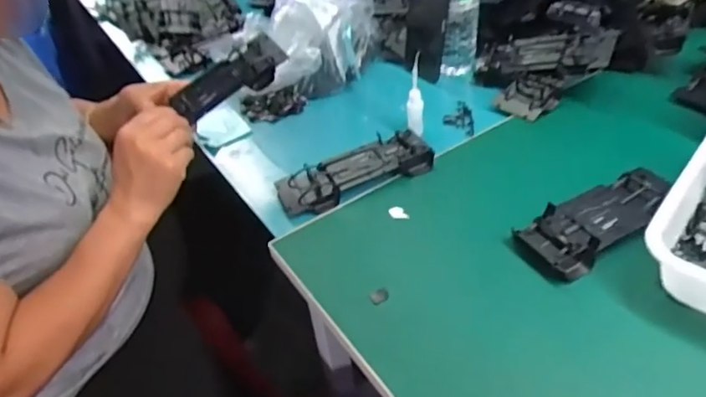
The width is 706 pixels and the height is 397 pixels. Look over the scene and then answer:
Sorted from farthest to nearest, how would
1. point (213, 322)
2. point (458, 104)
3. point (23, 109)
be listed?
point (213, 322) → point (458, 104) → point (23, 109)

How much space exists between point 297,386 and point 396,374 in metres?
0.66

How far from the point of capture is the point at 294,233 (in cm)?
58.2

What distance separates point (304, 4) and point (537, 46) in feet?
1.13

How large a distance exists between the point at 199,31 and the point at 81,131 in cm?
41.3

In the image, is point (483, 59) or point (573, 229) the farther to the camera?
point (483, 59)

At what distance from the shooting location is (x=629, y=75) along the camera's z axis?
0.76 metres

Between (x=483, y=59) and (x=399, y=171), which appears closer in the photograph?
(x=399, y=171)

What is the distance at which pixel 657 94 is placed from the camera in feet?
2.35

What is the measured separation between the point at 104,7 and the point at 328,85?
2.418 ft

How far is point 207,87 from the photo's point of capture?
66.6 centimetres

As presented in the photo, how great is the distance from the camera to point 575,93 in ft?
2.39

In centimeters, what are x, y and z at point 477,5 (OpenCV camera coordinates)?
(18.7, -29.1, 78.4)

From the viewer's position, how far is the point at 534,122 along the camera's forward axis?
2.281ft

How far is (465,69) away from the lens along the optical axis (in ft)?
2.84

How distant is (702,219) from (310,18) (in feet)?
1.79

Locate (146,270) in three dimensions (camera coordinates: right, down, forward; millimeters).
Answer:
(-291, 101, 733)

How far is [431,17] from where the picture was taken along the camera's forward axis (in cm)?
86.5

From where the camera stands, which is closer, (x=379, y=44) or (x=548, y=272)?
(x=548, y=272)

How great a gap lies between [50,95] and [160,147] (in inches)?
9.69

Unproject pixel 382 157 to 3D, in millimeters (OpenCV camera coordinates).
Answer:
(37, -52, 653)

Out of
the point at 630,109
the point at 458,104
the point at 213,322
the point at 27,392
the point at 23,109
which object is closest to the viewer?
the point at 27,392

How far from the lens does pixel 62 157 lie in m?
0.63
